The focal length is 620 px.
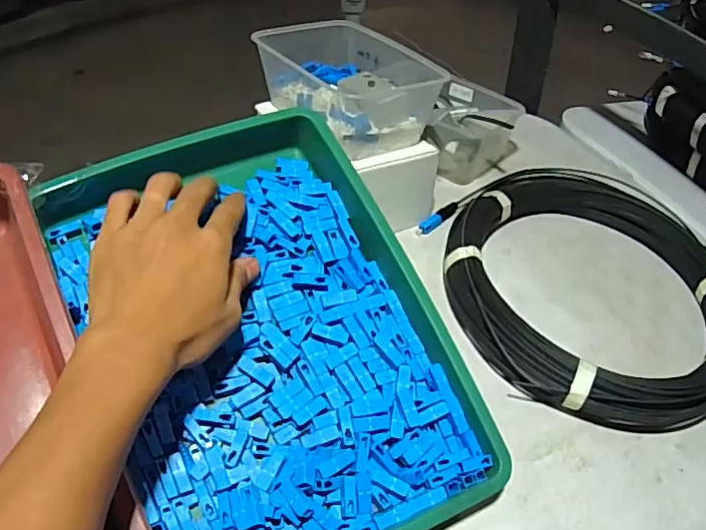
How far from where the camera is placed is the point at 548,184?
23.96 inches

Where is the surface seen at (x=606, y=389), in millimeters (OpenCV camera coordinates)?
(193, 85, 429)

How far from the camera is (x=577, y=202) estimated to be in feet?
1.987

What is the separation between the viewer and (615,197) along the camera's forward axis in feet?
1.989

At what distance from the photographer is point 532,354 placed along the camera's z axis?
1.474ft

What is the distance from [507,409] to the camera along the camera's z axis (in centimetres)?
45.1

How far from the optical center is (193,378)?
0.380 m

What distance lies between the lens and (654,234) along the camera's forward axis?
592 mm

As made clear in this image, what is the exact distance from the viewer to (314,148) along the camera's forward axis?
0.477 m

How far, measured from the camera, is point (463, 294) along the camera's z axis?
49.7 cm

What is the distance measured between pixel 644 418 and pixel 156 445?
356 millimetres

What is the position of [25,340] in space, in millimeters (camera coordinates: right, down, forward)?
(-221, 45, 372)

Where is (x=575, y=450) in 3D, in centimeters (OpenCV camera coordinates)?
(17.0, 13.0, 42.2)
